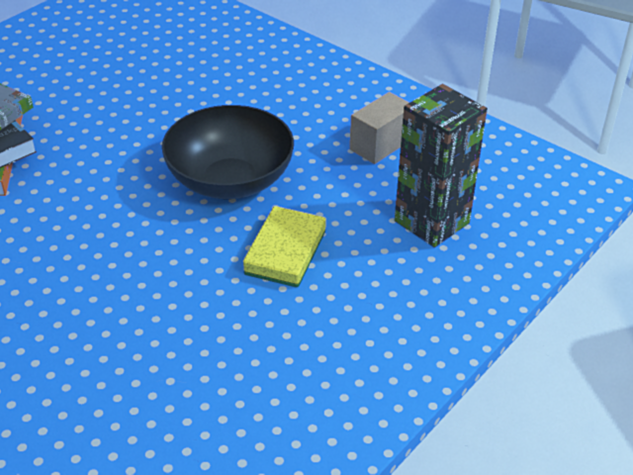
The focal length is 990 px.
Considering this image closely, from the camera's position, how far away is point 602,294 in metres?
2.453

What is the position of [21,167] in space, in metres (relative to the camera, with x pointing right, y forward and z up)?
(-0.411, 1.372, 0.097)

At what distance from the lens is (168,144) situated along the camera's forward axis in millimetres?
1339

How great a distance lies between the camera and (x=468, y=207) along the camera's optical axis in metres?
1.267

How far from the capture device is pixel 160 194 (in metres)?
1.332

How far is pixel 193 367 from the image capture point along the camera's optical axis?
111.1cm

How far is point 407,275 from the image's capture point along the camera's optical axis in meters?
1.223

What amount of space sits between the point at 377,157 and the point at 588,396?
43.11 inches

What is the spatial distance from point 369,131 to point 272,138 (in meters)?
0.136

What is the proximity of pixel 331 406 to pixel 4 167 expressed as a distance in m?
0.579

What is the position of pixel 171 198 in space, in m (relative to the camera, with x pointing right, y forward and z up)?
(-0.195, 1.327, 0.053)

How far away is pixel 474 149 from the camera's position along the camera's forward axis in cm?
120.0

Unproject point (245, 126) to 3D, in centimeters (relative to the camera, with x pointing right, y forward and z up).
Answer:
(-10.0, 139.5, 15.7)

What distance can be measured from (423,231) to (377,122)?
18.5cm

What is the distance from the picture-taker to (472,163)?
1.214m

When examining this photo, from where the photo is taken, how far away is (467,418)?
2170 millimetres
